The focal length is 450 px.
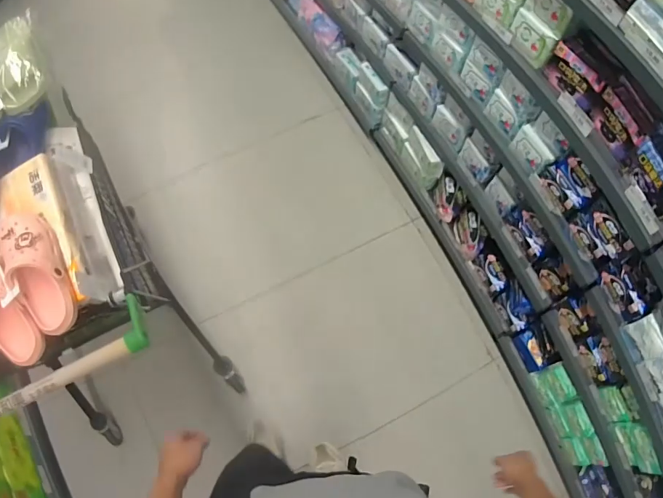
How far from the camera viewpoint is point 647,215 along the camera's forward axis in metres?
0.706

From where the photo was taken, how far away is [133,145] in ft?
6.602

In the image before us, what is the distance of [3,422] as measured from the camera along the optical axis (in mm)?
1106

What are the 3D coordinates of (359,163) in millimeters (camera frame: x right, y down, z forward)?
(107, -328, 1711)

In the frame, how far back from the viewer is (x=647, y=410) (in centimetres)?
85.0

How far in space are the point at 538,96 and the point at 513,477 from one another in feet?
2.541

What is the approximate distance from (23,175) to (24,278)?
19.3 centimetres

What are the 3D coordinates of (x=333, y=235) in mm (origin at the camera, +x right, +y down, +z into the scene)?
(8, -48, 1656)

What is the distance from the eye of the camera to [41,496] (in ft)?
3.554

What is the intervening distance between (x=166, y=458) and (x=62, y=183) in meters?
0.510

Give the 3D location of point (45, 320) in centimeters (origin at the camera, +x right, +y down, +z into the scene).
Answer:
(-42.4, 9.7, 56.2)

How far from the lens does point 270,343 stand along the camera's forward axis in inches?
60.25

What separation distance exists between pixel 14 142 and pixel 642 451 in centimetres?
162.4

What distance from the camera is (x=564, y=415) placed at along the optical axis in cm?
118.8

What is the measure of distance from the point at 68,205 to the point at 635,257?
3.851 feet

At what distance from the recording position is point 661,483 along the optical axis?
868 millimetres

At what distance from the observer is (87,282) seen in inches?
25.06
